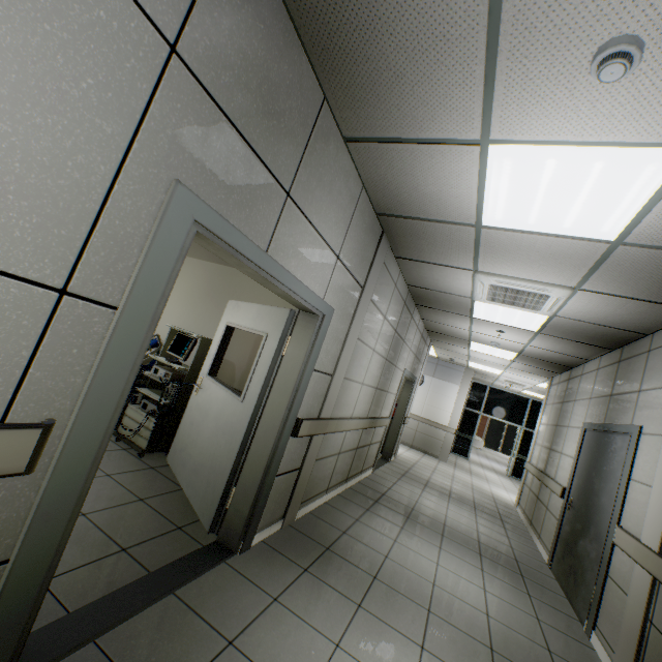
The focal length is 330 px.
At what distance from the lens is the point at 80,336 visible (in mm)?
1238

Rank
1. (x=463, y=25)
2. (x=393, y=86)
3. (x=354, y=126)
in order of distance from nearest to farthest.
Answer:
1. (x=463, y=25)
2. (x=393, y=86)
3. (x=354, y=126)

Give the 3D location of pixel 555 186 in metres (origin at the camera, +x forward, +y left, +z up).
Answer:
(2.20, -1.49, 0.96)

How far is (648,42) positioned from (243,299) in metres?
4.30

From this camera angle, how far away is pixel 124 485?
3102mm

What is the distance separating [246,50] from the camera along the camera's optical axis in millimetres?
1547

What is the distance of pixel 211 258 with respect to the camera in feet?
16.9

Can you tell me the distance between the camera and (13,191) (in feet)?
3.20

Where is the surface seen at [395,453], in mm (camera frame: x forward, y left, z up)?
(8656, -1691, -3206)

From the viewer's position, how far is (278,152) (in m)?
1.92

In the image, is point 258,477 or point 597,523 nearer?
point 258,477

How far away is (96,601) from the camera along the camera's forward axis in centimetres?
183

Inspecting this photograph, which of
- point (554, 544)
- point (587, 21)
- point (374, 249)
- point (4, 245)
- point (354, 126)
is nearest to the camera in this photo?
point (4, 245)

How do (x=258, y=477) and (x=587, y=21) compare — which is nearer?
(x=587, y=21)

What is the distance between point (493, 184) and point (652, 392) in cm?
304

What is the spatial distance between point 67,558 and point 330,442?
253cm

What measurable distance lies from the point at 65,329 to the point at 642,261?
3771mm

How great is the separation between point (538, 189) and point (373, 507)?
173 inches

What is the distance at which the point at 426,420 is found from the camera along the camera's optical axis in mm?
11656

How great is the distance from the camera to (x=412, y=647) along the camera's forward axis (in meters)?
2.36

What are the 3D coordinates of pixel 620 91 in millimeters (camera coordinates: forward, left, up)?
(1516, -1324, 1096)

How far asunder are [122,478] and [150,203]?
299 cm

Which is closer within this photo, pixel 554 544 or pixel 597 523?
pixel 597 523
